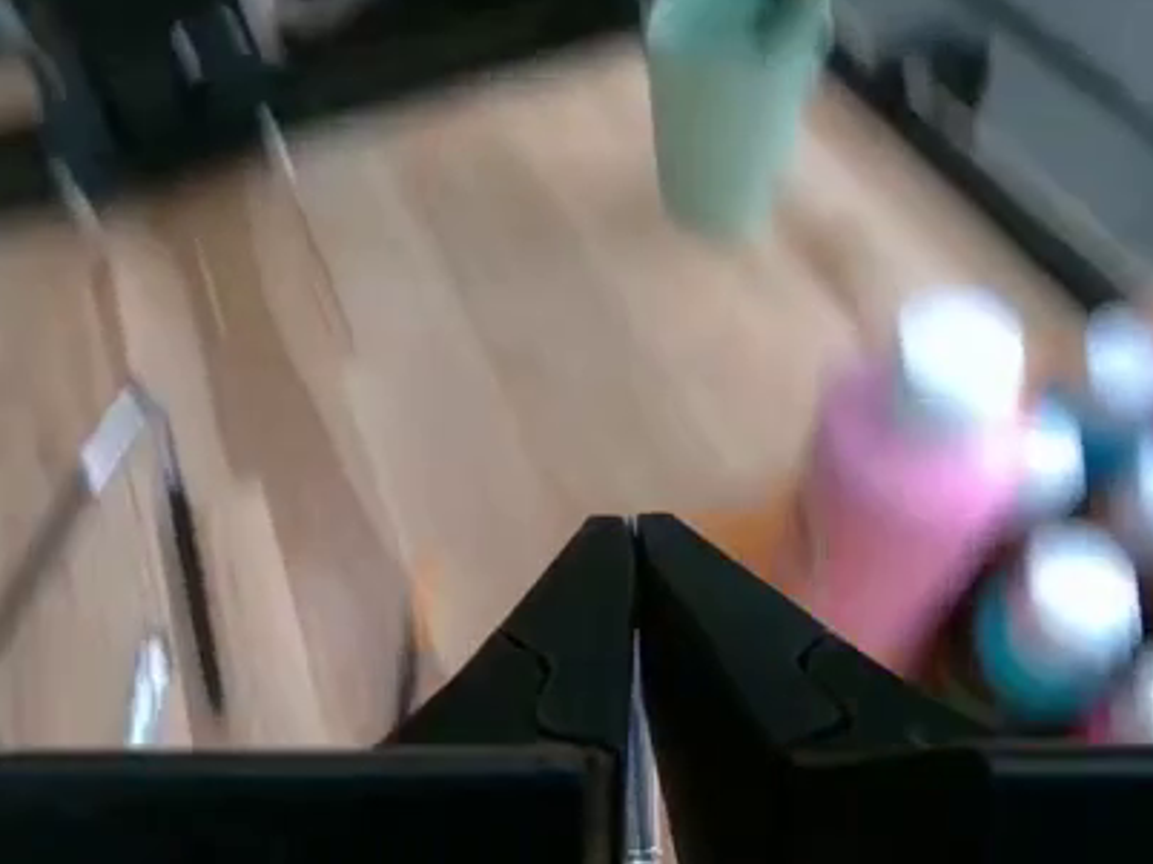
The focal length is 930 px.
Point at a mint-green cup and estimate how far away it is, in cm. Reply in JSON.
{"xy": [738, 73], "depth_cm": 38.1}
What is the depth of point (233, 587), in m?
0.353
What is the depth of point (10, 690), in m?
0.331
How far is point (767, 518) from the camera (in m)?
0.291
